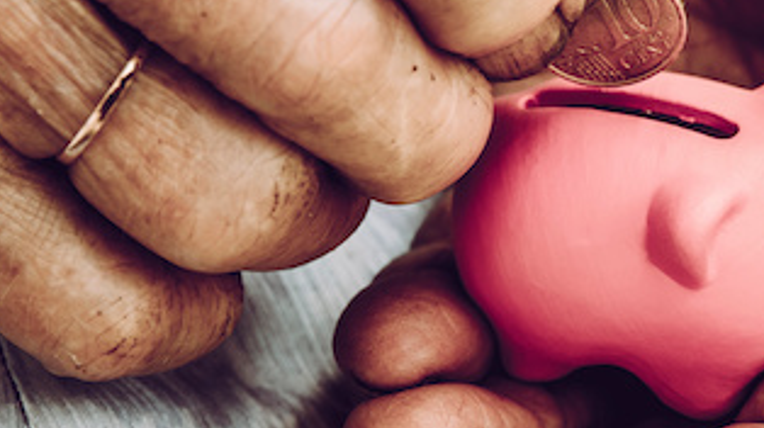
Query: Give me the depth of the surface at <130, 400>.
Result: roughly 26cm
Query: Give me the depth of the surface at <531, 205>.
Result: roughly 24cm
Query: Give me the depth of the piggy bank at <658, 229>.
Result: roughly 23cm
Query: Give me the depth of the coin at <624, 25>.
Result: roughly 24cm
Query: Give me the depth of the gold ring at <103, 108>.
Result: roughly 23cm
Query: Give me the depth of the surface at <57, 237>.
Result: roughly 24cm
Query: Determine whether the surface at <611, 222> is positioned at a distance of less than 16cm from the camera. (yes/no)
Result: no
